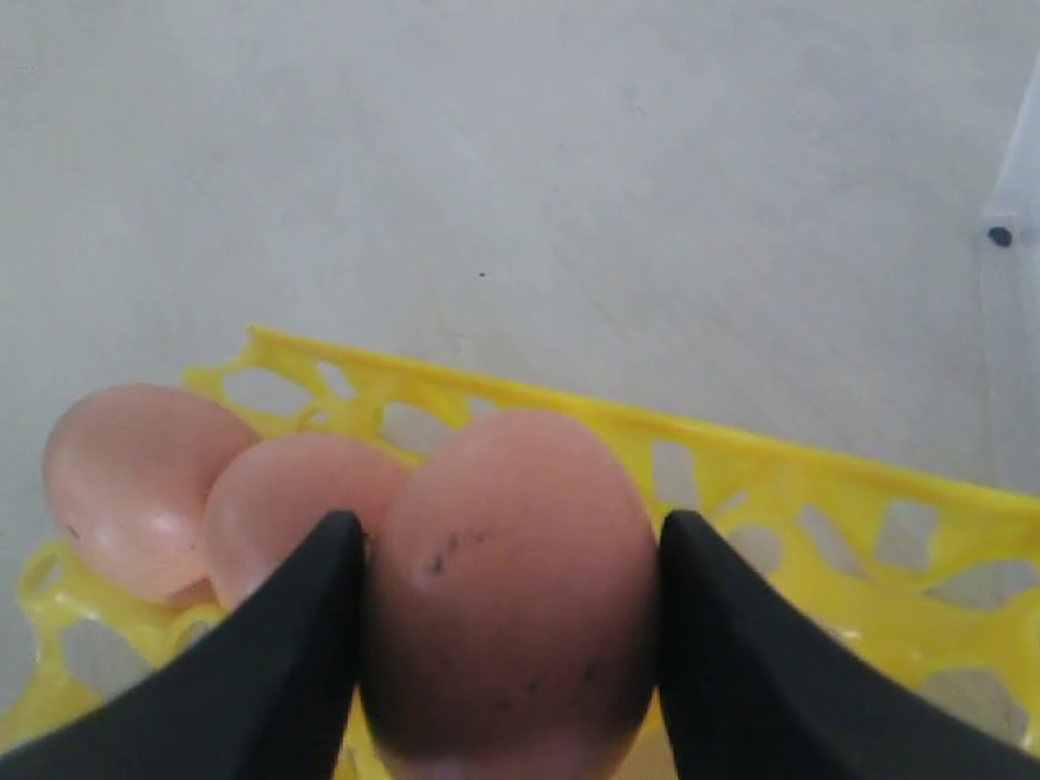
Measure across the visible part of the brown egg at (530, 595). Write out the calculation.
Real span ≈ 3.7 cm
Opposite edges: (368, 595), (657, 595)
Span in pixels = 657 − 368 = 289 px
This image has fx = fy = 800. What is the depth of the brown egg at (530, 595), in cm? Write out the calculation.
Depth = focal length × real span / span in pixels = 800 × 3.7 / 289 = 10.2 cm
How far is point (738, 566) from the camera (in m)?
0.101
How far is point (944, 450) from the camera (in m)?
0.184
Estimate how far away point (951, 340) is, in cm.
19.7
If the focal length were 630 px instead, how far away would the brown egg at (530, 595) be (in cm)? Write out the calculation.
Depth = focal length × real span / span in pixels = 630 × 3.7 / 289 = 8.1 cm
